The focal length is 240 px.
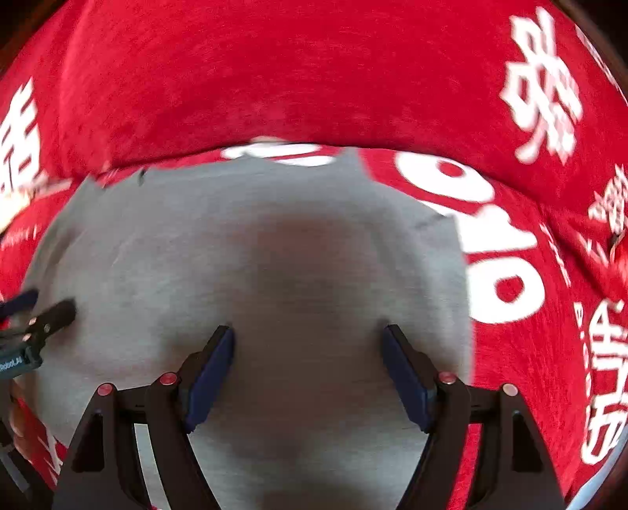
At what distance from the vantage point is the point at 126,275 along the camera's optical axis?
13.8 cm

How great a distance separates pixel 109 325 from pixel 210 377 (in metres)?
0.103

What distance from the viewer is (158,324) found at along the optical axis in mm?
122

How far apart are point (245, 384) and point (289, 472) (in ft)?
0.170

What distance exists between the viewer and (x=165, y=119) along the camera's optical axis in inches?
7.30

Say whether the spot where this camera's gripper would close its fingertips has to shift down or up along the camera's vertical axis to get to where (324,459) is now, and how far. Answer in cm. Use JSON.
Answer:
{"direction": "down", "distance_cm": 5.6}

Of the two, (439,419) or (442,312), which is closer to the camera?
(439,419)

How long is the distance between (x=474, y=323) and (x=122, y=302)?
236mm

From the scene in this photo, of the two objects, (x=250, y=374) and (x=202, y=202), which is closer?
(x=250, y=374)

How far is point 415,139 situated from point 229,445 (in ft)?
0.938

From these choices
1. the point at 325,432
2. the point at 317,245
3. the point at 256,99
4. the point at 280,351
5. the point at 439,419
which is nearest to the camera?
the point at 439,419

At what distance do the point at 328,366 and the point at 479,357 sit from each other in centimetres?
9.8

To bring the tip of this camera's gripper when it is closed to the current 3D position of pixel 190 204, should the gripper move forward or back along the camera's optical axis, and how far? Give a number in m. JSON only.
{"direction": "forward", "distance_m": 0.040}

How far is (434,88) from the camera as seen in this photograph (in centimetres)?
14.5

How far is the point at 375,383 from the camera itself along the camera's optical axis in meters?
0.109

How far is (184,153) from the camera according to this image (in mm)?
230

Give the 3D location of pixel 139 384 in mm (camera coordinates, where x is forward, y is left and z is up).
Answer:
(103, 98, -68)

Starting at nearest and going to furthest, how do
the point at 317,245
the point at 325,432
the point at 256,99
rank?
1. the point at 325,432
2. the point at 317,245
3. the point at 256,99

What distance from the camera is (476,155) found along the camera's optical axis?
0.201 m

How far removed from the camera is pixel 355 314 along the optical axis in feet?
0.416

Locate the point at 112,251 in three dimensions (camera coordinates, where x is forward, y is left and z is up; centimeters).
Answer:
(14.9, 16.1, 1.3)

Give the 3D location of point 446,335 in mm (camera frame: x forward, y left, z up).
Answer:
(119, -80, -39)

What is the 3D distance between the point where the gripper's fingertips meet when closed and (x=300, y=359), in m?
0.018

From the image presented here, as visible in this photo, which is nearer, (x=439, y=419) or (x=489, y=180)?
(x=439, y=419)

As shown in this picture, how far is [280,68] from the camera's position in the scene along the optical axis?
0.489 ft

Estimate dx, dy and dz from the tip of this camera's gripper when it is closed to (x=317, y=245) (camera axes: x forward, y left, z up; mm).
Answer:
(18, -5, 50)

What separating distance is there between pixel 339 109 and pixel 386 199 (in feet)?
0.330
